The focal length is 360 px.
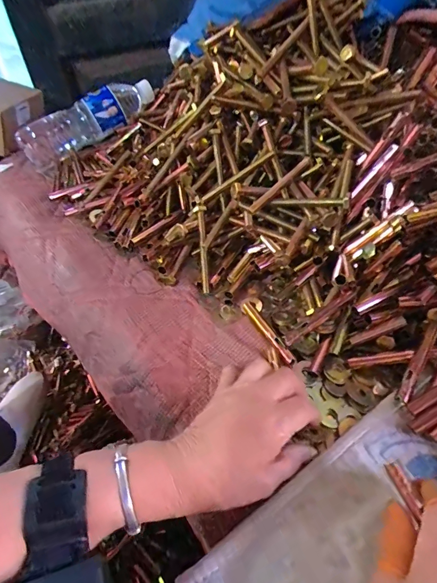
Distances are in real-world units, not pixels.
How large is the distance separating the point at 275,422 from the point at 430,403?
14.6 cm

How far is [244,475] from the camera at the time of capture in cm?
24.9

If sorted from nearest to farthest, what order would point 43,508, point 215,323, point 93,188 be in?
1. point 43,508
2. point 215,323
3. point 93,188

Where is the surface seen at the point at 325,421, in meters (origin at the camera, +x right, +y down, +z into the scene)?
(0.094, 0.115, 0.316)

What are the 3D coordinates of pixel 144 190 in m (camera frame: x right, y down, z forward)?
(-0.097, -0.132, 0.468)

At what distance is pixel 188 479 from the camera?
24.5 centimetres

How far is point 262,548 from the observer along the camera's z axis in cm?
24.9

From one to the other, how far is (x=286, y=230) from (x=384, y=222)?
0.342 ft

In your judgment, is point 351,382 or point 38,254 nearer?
point 351,382

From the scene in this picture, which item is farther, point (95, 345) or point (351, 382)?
point (95, 345)

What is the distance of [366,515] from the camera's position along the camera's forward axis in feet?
0.838

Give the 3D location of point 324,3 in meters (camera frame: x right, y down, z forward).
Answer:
(0.121, -0.329, 0.407)

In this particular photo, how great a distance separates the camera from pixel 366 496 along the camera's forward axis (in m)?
0.266

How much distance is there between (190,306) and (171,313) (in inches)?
0.88

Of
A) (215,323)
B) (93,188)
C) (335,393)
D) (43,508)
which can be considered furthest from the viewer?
(93,188)

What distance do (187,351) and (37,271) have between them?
252mm

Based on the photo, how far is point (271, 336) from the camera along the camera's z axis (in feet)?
1.212

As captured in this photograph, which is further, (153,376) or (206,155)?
(206,155)

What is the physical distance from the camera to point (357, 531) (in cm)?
24.9

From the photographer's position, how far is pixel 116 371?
1.229ft

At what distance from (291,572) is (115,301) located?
0.295 m

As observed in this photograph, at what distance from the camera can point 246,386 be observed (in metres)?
0.298

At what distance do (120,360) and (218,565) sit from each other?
0.660 ft
